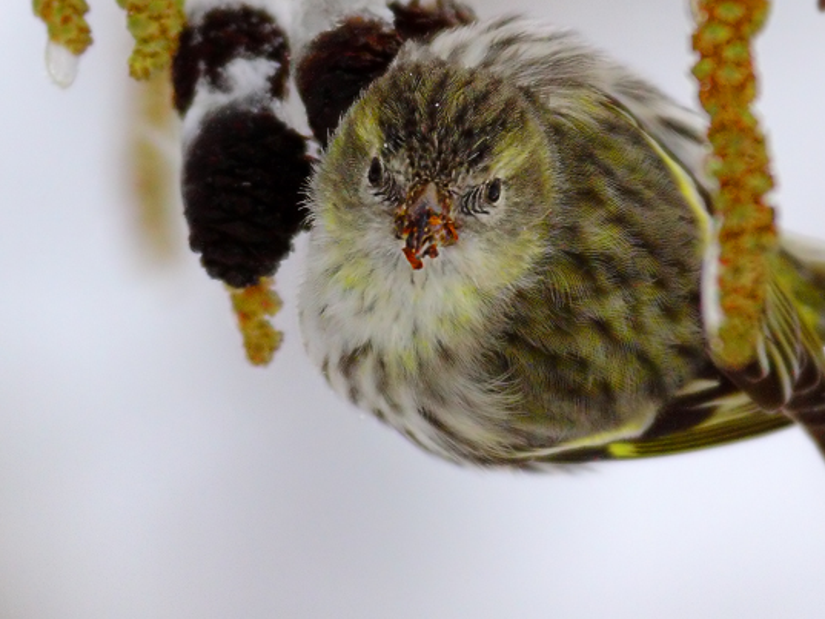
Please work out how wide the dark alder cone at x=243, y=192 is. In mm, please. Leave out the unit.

11

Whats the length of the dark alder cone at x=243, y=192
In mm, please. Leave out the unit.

16

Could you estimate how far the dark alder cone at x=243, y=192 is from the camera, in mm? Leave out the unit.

164

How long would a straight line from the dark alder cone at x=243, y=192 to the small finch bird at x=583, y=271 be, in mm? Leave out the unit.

52

